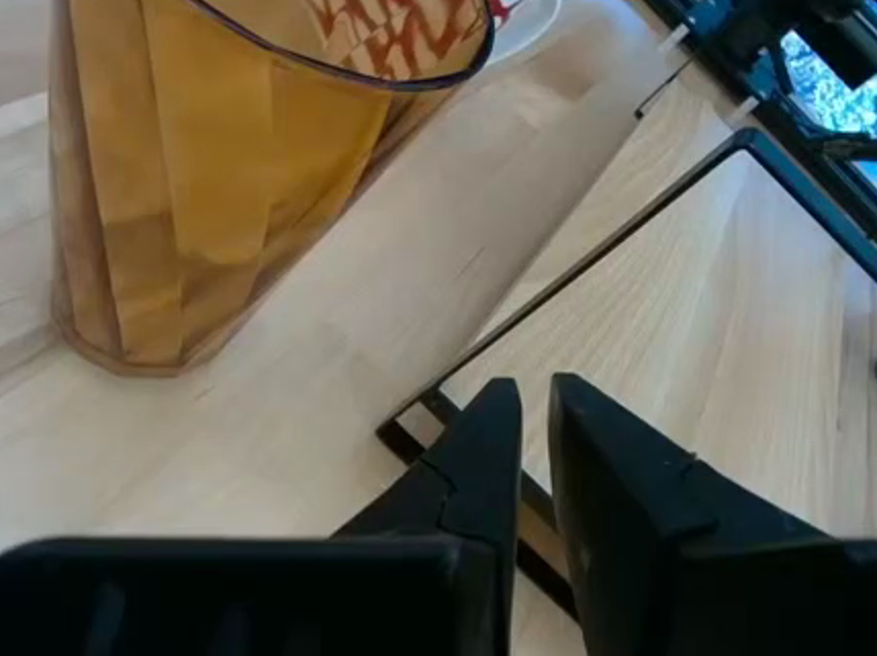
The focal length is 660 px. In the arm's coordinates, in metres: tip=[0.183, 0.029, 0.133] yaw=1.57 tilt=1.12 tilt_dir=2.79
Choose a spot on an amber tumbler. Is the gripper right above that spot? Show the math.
Amber tumbler: pixel (303, 60)
Spot straight below the gripper: (220, 593)
Error right in the image ~ -0.049 m, after correcting for the viewing angle (in raw pixels, the point is right of the landing spot)
Error up in the image ~ 0.051 m
Image right, in the arm's axes = (cos(yaw), sin(yaw)) = (cos(1.57), sin(1.57)) = (0.001, 1.000)
Image up, in the arm's axes = (-sin(yaw), cos(yaw)) = (-1.000, 0.001)
Move = error right * image right + error up * image up = -0.049 * (0.001, 1.000) + 0.051 * (-1.000, 0.001) = (-0.051, -0.049) m
Target = tip + move = (0.183, 0.029) + (-0.051, -0.049) = (0.132, -0.020) m
Distance to move = sqrt((-0.051)**2 + (-0.049)**2) = 0.071 m
Lined up (within 0.02 m)? 0.071 >= 0.02, so no
